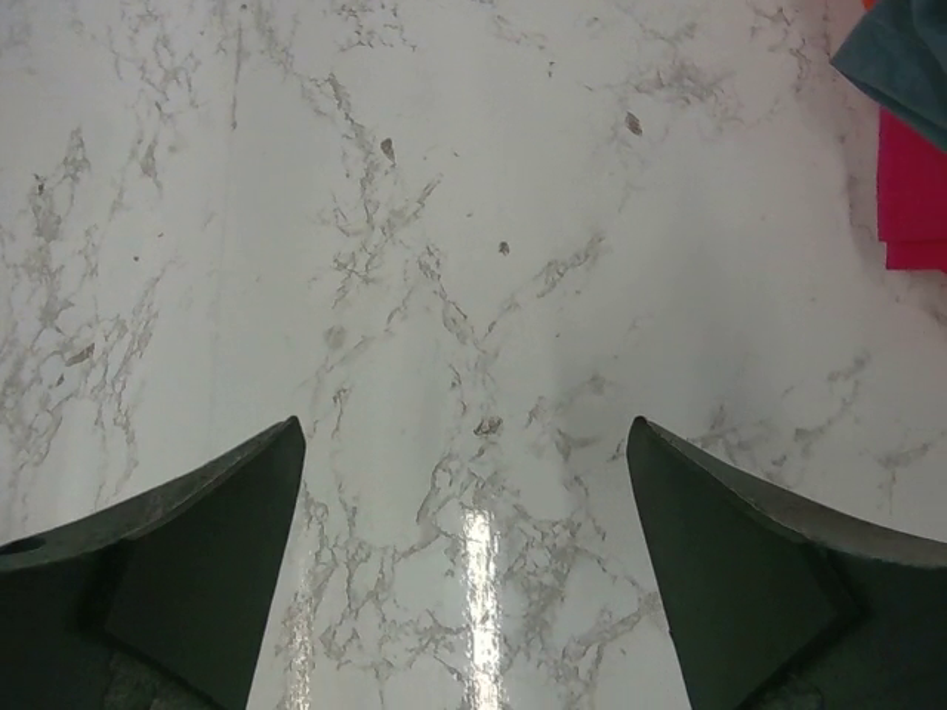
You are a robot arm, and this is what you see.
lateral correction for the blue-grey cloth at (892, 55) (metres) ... right by 0.13
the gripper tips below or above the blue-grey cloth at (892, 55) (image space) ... below
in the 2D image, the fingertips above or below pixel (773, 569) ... above
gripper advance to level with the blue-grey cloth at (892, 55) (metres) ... 0.10
